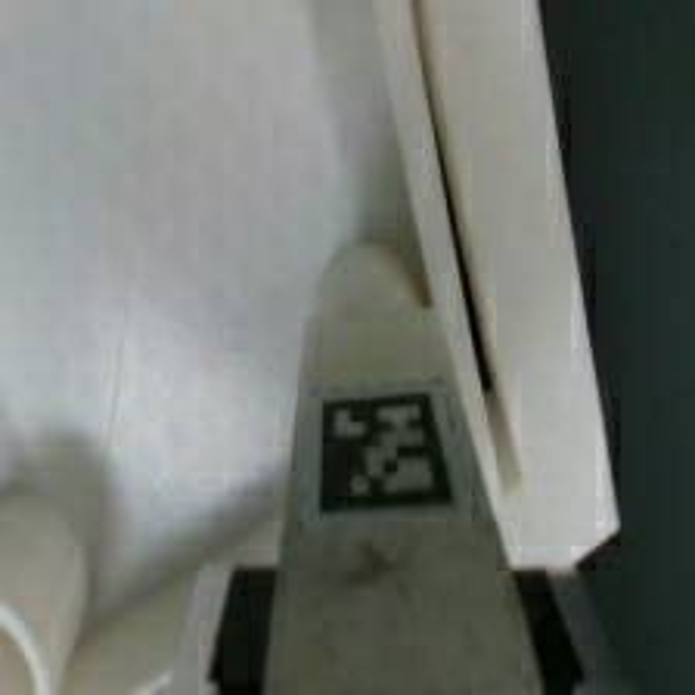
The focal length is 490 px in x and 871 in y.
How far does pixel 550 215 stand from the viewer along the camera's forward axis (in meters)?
0.105

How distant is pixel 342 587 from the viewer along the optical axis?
0.061m

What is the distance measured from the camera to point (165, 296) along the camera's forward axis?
0.135m

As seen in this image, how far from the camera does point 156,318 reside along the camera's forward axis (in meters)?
0.137

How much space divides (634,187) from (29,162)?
0.524ft

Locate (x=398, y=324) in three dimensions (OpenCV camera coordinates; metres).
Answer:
(0.009, -0.002, 0.097)

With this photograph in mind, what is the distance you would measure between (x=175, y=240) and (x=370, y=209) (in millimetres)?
53

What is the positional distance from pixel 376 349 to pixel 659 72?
3.60 inches

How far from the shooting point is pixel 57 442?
0.145 metres

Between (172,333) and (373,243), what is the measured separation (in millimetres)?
58

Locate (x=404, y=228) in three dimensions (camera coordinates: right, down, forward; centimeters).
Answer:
(1.4, -1.7, 13.2)

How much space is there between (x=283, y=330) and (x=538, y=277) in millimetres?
67

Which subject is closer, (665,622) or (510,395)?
(510,395)

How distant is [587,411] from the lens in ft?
0.379

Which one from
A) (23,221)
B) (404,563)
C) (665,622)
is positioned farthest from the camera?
(665,622)

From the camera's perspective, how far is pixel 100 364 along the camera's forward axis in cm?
13.9

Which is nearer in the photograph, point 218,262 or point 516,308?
point 516,308

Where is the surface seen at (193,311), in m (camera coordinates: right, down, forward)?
(-0.044, -0.005, 0.136)

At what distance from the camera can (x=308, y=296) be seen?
13.6 centimetres

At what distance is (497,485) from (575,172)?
53mm

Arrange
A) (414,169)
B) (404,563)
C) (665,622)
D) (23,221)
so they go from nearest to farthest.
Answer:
(404,563)
(414,169)
(23,221)
(665,622)

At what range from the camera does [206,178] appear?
12.8cm

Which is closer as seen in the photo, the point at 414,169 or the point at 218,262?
the point at 414,169
